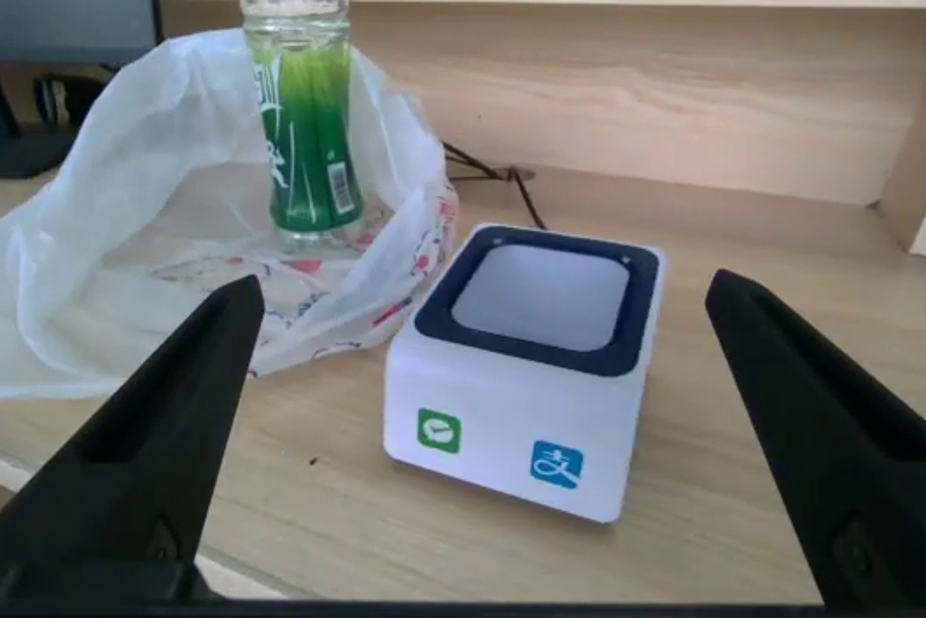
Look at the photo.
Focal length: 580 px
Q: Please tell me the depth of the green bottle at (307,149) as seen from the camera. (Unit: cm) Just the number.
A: 40.5
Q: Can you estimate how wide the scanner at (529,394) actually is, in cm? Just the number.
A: 9.5
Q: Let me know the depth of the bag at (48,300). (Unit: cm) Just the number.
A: 30.7
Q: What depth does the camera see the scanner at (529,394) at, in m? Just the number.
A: 0.209
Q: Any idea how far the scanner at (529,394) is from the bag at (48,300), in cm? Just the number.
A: 26.6
